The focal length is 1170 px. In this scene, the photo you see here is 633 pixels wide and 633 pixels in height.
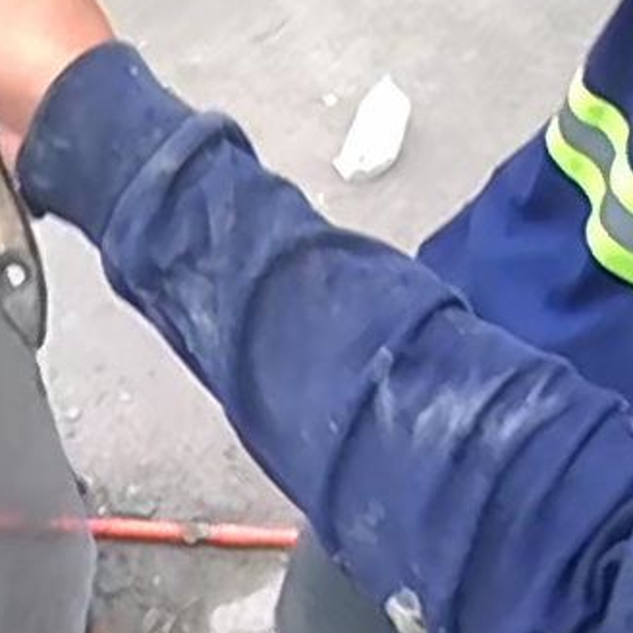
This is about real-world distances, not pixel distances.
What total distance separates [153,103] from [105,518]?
118.1 centimetres

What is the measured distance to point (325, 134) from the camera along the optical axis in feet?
6.13

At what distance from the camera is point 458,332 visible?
37.5cm

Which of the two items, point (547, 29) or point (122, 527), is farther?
point (547, 29)

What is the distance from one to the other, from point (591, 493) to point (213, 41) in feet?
5.80

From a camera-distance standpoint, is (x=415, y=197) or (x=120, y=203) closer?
(x=120, y=203)

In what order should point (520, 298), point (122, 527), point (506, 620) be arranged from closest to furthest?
point (506, 620) → point (520, 298) → point (122, 527)

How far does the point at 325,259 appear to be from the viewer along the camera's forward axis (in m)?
0.38

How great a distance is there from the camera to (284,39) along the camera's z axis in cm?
201.9

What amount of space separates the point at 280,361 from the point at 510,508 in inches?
3.27

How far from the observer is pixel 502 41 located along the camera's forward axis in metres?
1.97

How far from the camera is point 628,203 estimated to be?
1.553 ft

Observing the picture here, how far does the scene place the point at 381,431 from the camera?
364mm

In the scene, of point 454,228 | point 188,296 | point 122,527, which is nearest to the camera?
point 188,296

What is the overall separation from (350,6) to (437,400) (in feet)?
5.70

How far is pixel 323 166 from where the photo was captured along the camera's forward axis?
6.082 feet

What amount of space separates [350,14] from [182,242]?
1.71m

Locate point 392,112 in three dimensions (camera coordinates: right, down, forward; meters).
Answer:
(0.123, -0.328, 1.863)

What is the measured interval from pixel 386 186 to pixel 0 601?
2.812ft

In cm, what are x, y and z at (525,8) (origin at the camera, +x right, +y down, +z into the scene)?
(36.2, -53.0, 198.2)

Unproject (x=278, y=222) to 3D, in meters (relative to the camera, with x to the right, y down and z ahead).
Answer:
(-0.012, -0.030, 0.374)

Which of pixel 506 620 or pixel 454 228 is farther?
pixel 454 228

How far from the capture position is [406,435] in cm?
36.0
